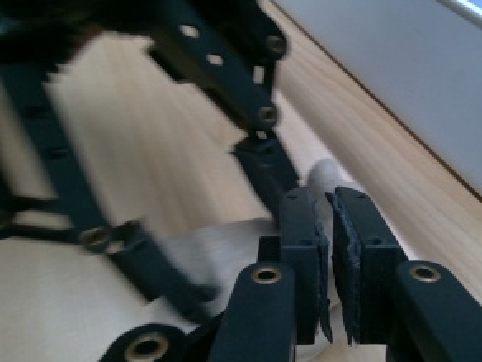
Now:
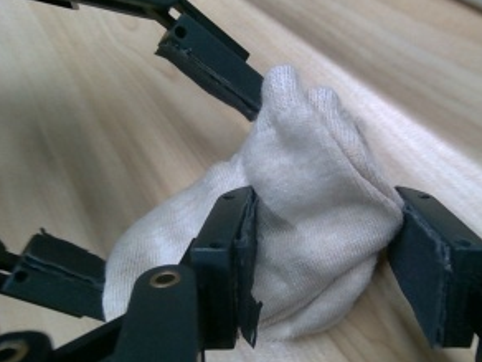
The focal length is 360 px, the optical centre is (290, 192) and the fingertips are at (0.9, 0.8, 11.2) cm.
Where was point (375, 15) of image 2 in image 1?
[387, 154]
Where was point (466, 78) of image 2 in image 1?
[442, 220]
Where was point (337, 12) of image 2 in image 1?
[360, 142]
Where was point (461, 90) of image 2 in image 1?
[437, 227]
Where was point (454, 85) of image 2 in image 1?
[433, 222]
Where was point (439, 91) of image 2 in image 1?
[423, 224]
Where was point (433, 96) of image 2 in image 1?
[418, 226]
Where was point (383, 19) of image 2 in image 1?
[392, 159]
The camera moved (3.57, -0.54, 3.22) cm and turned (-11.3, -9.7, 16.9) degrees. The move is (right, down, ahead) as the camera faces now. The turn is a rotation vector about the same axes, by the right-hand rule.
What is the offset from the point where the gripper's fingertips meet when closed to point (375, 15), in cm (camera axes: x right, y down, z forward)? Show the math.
Same point in image 1: (387, 154)
Lens distortion: small
Corrected for the turn = (387, 154) rotated by (11.3, 9.7, -16.9) degrees = (434, 36)
Parallax in x = 434 - 375 = 59 px
Pixels from centre = 434 - 290 = 144 px
Depth = (focal length * move right - pixels from centre * move ahead) / parallax = (360 * 3.57 - 144 * 3.22) / 59 = (1285.2 - 463.68) / 59 = 821.52 / 59 = 13.9 cm
Right of the camera = (x - centre x) * depth / focal length = (375 - 290) * 13.9 / 360 = 3.3 cm
Down from the camera = (y - centre y) * depth / focal length = (15 - 192) * 13.9 / 360 = -6.8 cm
From the fingertips = (right, down, depth) - fingertips = (3.3, -6.8, 13.9) - (0.9, 0.8, 11.2) = (2.4, -7.6, 2.7) cm
Between the fingers? no
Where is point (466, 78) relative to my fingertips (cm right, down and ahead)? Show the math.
Same point in image 1: (442, 220)
Lens distortion: small
Corrected for the turn = (442, 220) rotated by (11.3, 9.7, -16.9) degrees = (514, 88)
Parallax in x = 514 - 466 = 48 px
Pixels from centre = 514 - 290 = 224 px
Depth = (focal length * move right - pixels from centre * move ahead) / parallax = (360 * 3.57 - 224 * 3.22) / 48 = (1285.2 - 721.28) / 48 = 563.92 / 48 = 11.7 cm
Right of the camera = (x - centre x) * depth / focal length = (466 - 290) * 11.7 / 360 = 5.7 cm
Down from the camera = (y - centre y) * depth / focal length = (78 - 192) * 11.7 / 360 = -3.7 cm
From the fingertips = (right, down, depth) - fingertips = (5.7, -3.7, 11.7) - (0.9, 0.8, 11.2) = (4.8, -4.5, 0.5) cm
Between the fingers? no
